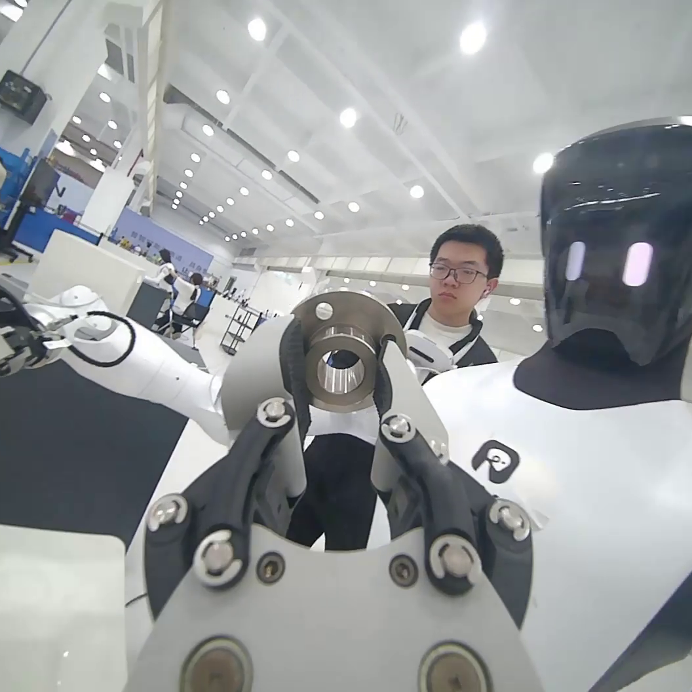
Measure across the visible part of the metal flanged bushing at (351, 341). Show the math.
True size: about 5.2 cm
Edge pixels: (342, 292), (365, 407)
Size in the image = sqrt((365 - 342)^2 + (407 - 292)^2) = 117 px
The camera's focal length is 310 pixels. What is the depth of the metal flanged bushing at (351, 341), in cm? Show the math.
Distance from the camera = focal length * true size / size in the image = 310 * 5.2 / 117 = 13.8 cm
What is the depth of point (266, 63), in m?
4.39
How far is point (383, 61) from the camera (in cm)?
375.0
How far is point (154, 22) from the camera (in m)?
4.00
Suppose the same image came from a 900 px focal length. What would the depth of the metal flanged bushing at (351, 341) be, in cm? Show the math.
Distance from the camera = focal length * true size / size in the image = 900 * 5.2 / 117 = 40.0 cm
